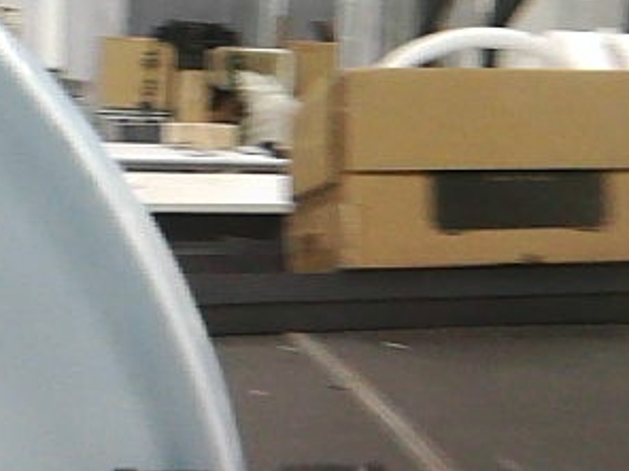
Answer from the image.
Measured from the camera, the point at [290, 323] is 1.3 m away.
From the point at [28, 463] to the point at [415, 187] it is 1.3 m.
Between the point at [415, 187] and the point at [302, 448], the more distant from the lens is the point at [415, 187].
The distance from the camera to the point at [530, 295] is 1.4 m.
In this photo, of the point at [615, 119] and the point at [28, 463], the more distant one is the point at [615, 119].
